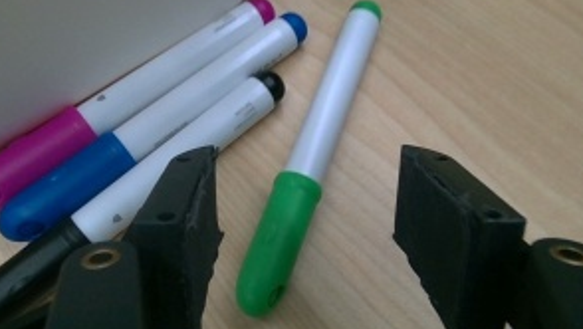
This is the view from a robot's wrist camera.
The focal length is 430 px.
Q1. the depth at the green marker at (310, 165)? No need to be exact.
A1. 15 centimeters

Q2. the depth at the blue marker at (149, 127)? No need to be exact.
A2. 15 centimeters

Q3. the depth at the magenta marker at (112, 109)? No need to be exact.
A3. 15 centimeters

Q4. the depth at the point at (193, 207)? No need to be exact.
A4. 8 centimeters

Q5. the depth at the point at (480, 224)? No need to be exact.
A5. 7 centimeters

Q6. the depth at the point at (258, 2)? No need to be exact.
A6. 18 centimeters

